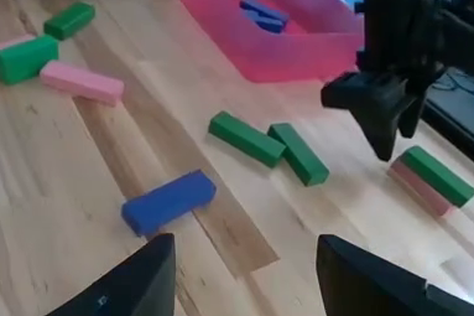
In the camera image, the blue block at 183,193 is present on which side of the pink block at 66,77: left or right?
Right.
Gust hitting the pink block at 66,77 on its outward-facing side: would it move right or left in the photo?
Right.
